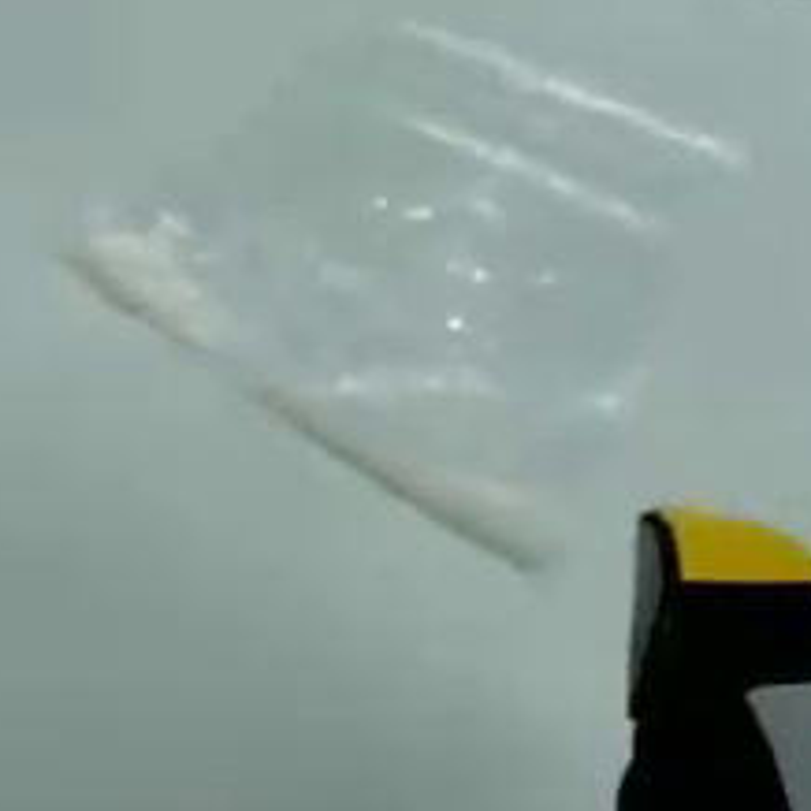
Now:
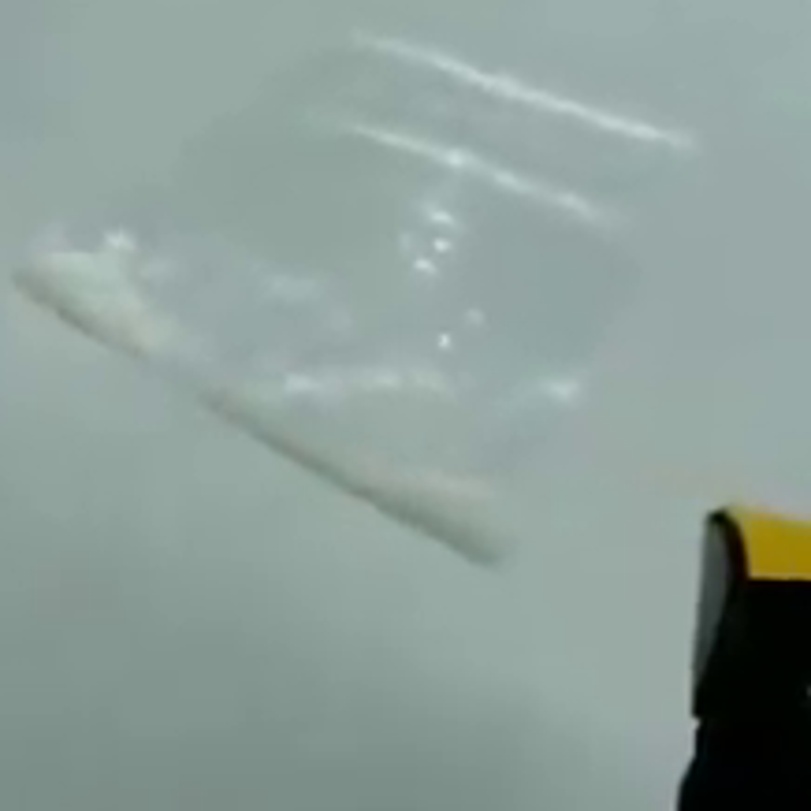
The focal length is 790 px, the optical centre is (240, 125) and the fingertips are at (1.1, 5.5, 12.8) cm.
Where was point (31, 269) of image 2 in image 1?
[78, 250]
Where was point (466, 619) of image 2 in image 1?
[508, 630]
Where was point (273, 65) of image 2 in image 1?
[323, 52]
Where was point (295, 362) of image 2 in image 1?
[346, 361]
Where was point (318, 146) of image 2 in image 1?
[365, 139]
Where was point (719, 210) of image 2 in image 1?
[761, 225]
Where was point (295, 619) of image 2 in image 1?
[340, 623]
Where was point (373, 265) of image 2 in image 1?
[421, 263]
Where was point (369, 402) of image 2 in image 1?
[418, 404]
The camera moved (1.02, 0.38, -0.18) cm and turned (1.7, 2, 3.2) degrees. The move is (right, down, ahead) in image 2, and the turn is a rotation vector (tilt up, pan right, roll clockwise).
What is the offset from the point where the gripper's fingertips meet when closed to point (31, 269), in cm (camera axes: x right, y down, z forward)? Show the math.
Match in image 1: (78, 250)
Lens distortion: too large to triangulate
Estimated depth ~ 25.4 cm
Right of the camera ~ -7.0 cm
Down from the camera ~ 4.8 cm
Offset = (right, down, depth) - fingertips = (-7.0, 4.8, 25.4) - (1.1, 5.5, 12.8) = (-8.1, -0.7, 12.6) cm
Between the fingers? no
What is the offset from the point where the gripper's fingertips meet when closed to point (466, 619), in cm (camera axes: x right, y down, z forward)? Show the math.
Match in image 1: (508, 630)
Lens distortion: too large to triangulate
Estimated depth ~ 14.8 cm
Right of the camera ~ 5.1 cm
Down from the camera ~ 11.2 cm
Offset = (right, down, depth) - fingertips = (5.1, 11.2, 14.8) - (1.1, 5.5, 12.8) = (4.0, 5.7, 2.0) cm
Between the fingers? no
